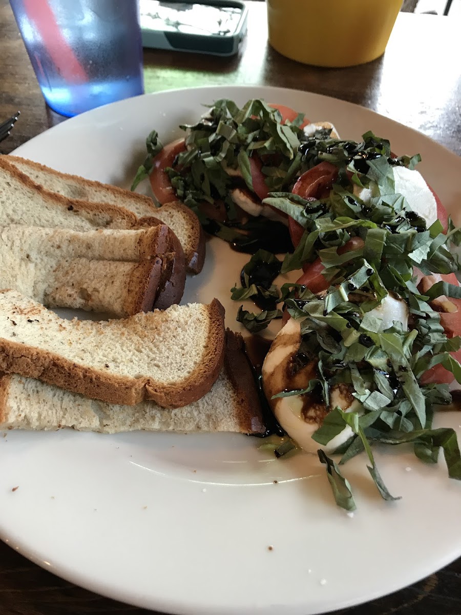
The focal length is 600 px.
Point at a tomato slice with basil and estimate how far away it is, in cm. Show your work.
Location: (311, 191)
Opposite edges: (291, 241), (326, 162)
Size in the image = √((326 - 291)² + (241 - 162)²) = 86 px
Physical size ≈ 4.5 cm
Distance = focal length × physical size / size in the image = 600 × 4.5 / 86 = 31.4 cm
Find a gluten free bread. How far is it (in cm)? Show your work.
Location: (120, 200)
Opposite edges: (0, 157), (203, 239)
Size in the image = √((203 - 0)² + (239 - 157)²) = 219 px
Physical size ≈ 12.1 cm
Distance = focal length × physical size / size in the image = 600 × 12.1 / 219 = 33.2 cm
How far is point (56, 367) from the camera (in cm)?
24.7
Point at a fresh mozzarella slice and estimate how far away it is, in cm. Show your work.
Location: (300, 405)
Opposite edges: (273, 340), (330, 451)
Size in the image = √((330 - 273)² + (451 - 340)²) = 125 px
Physical size ≈ 5.1 cm
Distance = focal length × physical size / size in the image = 600 × 5.1 / 125 = 24.5 cm
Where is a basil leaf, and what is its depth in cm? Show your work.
Location: (338, 483)
Opposite edges: (319, 449), (351, 510)
Size in the image = √((351 - 319)² + (510 - 449)²) = 69 px
Physical size ≈ 2.6 cm
Distance = focal length × physical size / size in the image = 600 × 2.6 / 69 = 22.6 cm
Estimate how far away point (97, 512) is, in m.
0.218
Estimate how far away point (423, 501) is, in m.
0.218
